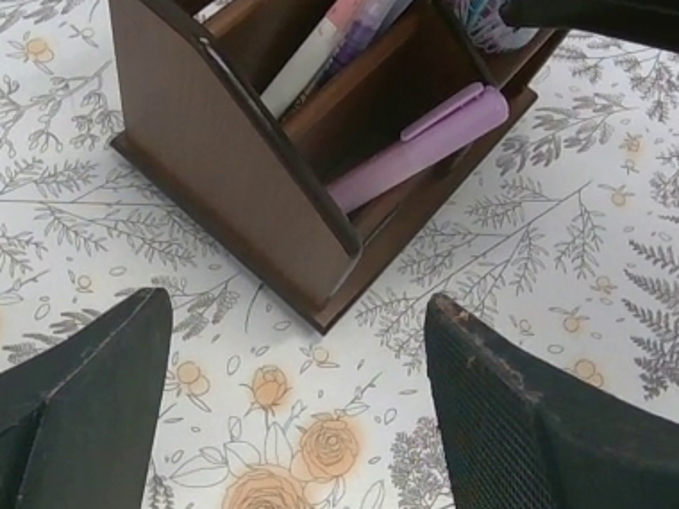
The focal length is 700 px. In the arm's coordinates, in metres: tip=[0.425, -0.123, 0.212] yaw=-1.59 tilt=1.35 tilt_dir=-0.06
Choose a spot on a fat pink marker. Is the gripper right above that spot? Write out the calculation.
Fat pink marker: pixel (477, 109)
Going straight down, the gripper lands at: (226, 449)
Error right in the picture ≈ 0.090 m
Error up in the picture ≈ 0.122 m
Picture right, in the arm's axes = (cos(yaw), sin(yaw)) = (cos(-1.59), sin(-1.59)) = (-0.019, -1.000)
Picture up, in the arm's axes = (-sin(yaw), cos(yaw)) = (1.000, -0.019)
Move = error right × picture right + error up × picture up = 0.090 × (-0.019, -1.000) + 0.122 × (1.000, -0.019) = (0.120, -0.092) m
Goal = tip + move = (0.425, -0.123) + (0.120, -0.092) = (0.545, -0.215) m
Distance to move = √(0.120² + (-0.092)²) = 0.151 m
Lined up (within 0.02 m)? 0.151 ≥ 0.02, so no
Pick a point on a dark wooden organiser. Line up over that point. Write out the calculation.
Dark wooden organiser: pixel (247, 172)
Going straight down, the gripper lands at: (226, 449)
Error right in the picture ≈ -0.003 m
Error up in the picture ≈ 0.093 m
Picture right, in the arm's axes = (cos(yaw), sin(yaw)) = (cos(-1.59), sin(-1.59)) = (-0.019, -1.000)
Picture up, in the arm's axes = (-sin(yaw), cos(yaw)) = (1.000, -0.019)
Move = error right × picture right + error up × picture up = -0.003 × (-0.019, -1.000) + 0.093 × (1.000, -0.019) = (0.093, 0.001) m
Goal = tip + move = (0.425, -0.123) + (0.093, 0.001) = (0.518, -0.122) m
Distance to move = √(0.093² + 0.001²) = 0.093 m
Lined up before moving (within 0.02 m)? 0.093 ≥ 0.02, so no
